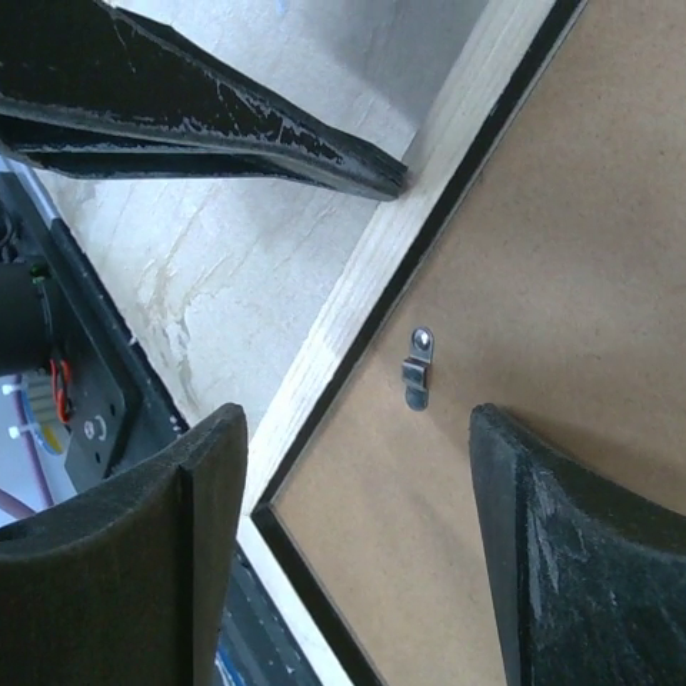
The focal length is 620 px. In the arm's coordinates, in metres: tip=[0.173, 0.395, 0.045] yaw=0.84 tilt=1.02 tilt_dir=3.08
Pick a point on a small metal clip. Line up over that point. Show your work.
Small metal clip: at (418, 363)
Where the gripper would land: (428, 398)
Gap right in the image ≈ -0.004 m
Gap up in the image ≈ 0.009 m
Image right, in the arm's axes = (cos(yaw), sin(yaw)) = (cos(0.84), sin(0.84)) = (0.667, 0.745)
Image up, in the arm's axes = (-sin(yaw), cos(yaw)) = (-0.745, 0.667)
Move = gap right · image right + gap up · image up = -0.004 · (0.667, 0.745) + 0.009 · (-0.745, 0.667) = (-0.009, 0.003) m
Target = tip + move = (0.173, 0.395) + (-0.009, 0.003) = (0.164, 0.398) m
Distance to move = √((-0.009)² + 0.003²) = 0.009 m
Lined up before the move (within 0.02 m)? 0.009 < 0.02, so yes
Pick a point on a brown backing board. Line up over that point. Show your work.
Brown backing board: at (683, 292)
Where the gripper would land: (428, 398)
Gap right in the image ≈ 0.062 m
Gap up in the image ≈ 0.031 m
Image right, in the arm's axes = (cos(yaw), sin(yaw)) = (cos(0.84), sin(0.84)) = (0.667, 0.745)
Image up, in the arm's axes = (-sin(yaw), cos(yaw)) = (-0.745, 0.667)
Move = gap right · image right + gap up · image up = 0.062 · (0.667, 0.745) + 0.031 · (-0.745, 0.667) = (0.018, 0.067) m
Target = tip + move = (0.173, 0.395) + (0.018, 0.067) = (0.191, 0.462) m
Distance to move = √(0.018² + 0.067²) = 0.069 m
Lined up before the move (within 0.02 m)? 0.069 ≥ 0.02, so no
